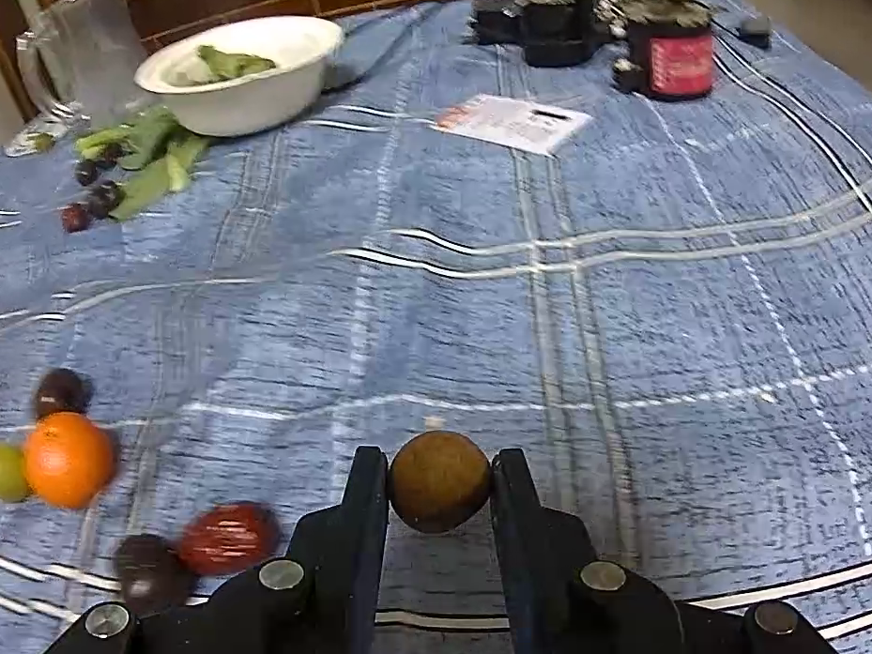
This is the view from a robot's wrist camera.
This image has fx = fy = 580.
The white bowl at (255, 100) sits toward which compass direction, east or west, if this photo was taken with the camera level and looking south?
Answer:
East
Cutting the print down the middle and keeping only the left piece, would you still have most of the white bowl at (255, 100)?
Answer:
Yes
